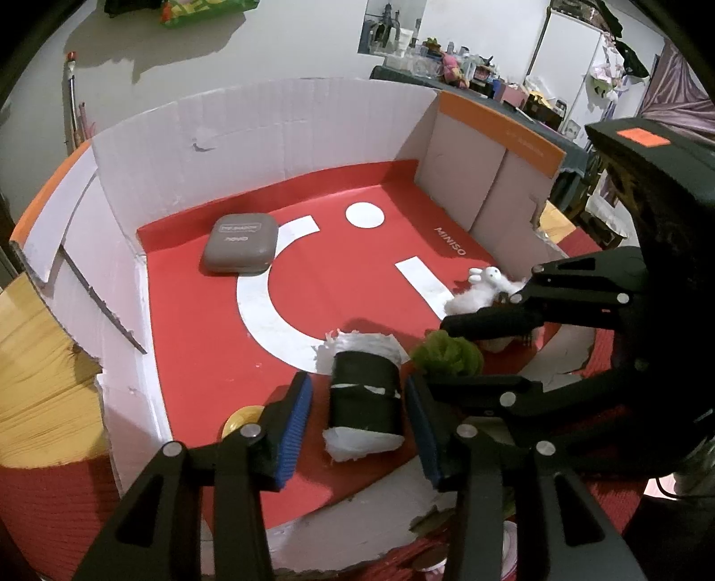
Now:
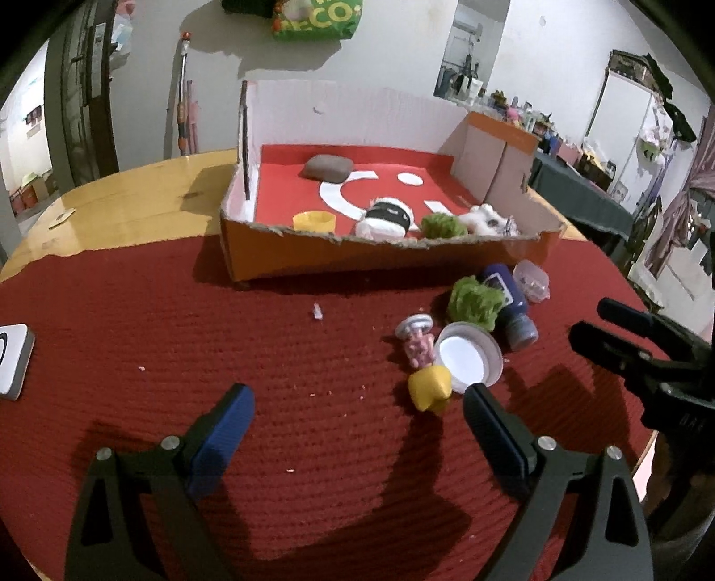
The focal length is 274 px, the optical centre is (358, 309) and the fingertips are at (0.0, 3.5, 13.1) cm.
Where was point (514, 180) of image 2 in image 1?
[521, 208]
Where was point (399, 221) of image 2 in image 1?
[390, 414]
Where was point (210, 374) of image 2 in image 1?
out of view
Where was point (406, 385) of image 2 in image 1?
out of view
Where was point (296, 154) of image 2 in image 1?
[189, 226]
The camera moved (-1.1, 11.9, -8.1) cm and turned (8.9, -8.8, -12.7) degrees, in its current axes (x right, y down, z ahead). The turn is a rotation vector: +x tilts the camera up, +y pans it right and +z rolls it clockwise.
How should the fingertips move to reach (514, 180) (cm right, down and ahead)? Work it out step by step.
Same point in image 1: (521, 208)
Lens distortion: too large to triangulate
Depth ≈ 23.4 cm
Right of the camera ≈ 16.7 cm
Down from the camera ≈ -13.8 cm
From the fingertips = (right, down, depth) − fingertips = (16.7, -13.8, 23.4) − (0.0, 3.5, 13.1) = (16.7, -17.3, 10.3) cm
Would the fingertips close on that exact spot? no
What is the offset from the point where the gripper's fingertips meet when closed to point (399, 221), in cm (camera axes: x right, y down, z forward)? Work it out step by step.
Same point in image 1: (390, 414)
Lens distortion: small
With the camera's turn undone = (390, 414) rotated by (-8.9, 8.8, 12.7) degrees = (406, 480)
Parallax in y = 480 − 221 = 259 px
Pixels from centre = 480 − 309 = 171 px
Depth = (focal length × move down − pixels from centre × move ahead) / parallax = (274 × 11.9 − 171 × (-8.1)) / 259 = (3260.6 − (-1385.1)) / 259 = 4645.7 / 259 = 17.9 cm
Right of the camera ≈ 2.9 cm
Down from the camera ≈ -6.0 cm
From the fingertips = (right, down, depth) − fingertips = (2.9, -6.0, 17.9) − (0.0, 3.5, 13.1) = (2.9, -9.5, 4.8) cm
Would the fingertips close on that exact spot? no
